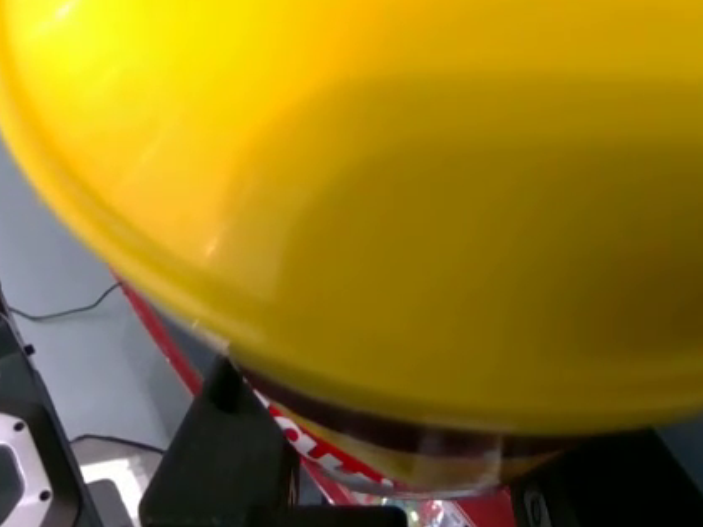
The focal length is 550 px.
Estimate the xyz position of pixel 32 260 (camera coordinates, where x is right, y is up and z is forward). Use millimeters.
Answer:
(-783, 8, 1342)

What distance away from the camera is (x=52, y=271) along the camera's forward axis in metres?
1.33

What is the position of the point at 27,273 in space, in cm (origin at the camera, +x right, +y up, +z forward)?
(-78.6, -2.5, 132.7)

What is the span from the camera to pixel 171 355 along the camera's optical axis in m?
1.20

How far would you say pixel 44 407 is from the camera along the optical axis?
1.690 feet

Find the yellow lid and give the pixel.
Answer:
[451,186]

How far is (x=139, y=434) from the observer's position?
117.7 cm

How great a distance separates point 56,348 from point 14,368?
82.1cm

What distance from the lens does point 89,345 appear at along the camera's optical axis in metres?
1.25

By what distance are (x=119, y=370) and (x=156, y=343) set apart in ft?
0.33

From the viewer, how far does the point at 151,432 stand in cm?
117.7

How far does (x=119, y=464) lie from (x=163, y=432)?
0.10m

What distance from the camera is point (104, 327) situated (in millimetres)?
1274

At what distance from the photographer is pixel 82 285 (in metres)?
1.31

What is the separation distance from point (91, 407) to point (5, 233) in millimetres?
522
